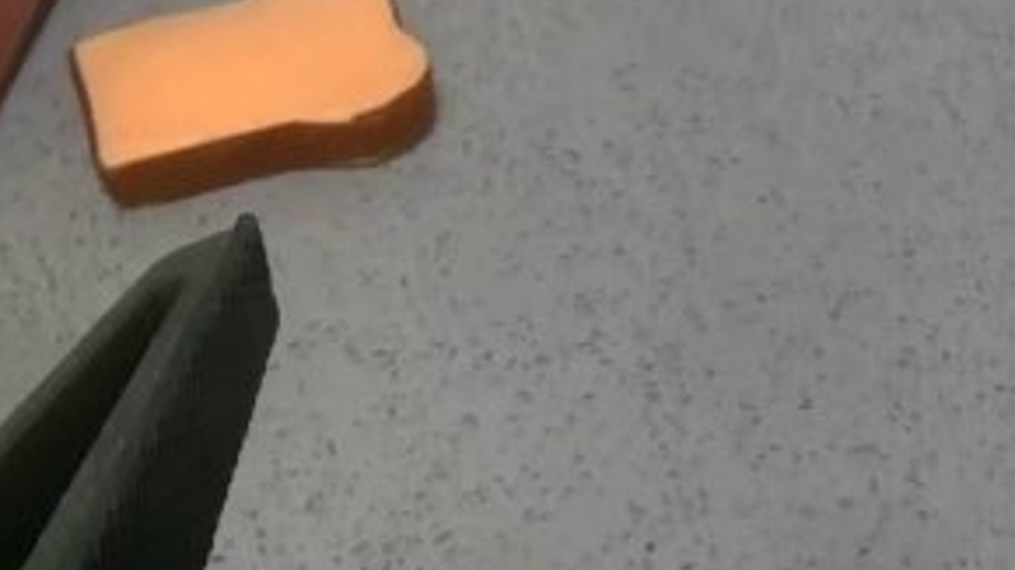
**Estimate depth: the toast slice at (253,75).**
About 15.3 in.

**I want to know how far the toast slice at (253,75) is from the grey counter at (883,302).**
About 8.8 in.

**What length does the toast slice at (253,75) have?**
About 4.4 in.

